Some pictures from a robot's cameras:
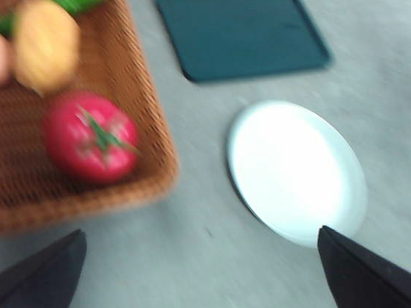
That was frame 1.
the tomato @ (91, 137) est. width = 7.8 cm
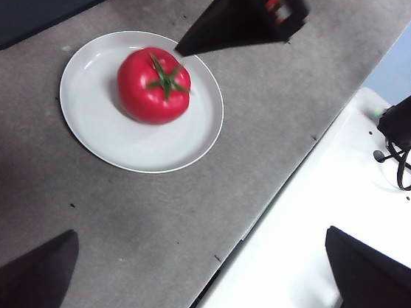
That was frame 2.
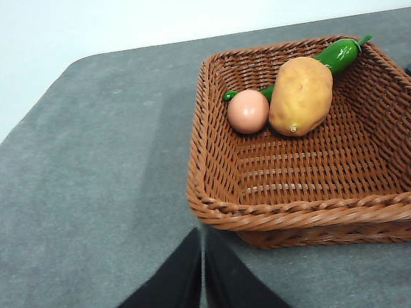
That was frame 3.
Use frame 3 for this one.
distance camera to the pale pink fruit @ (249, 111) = 33.5 cm
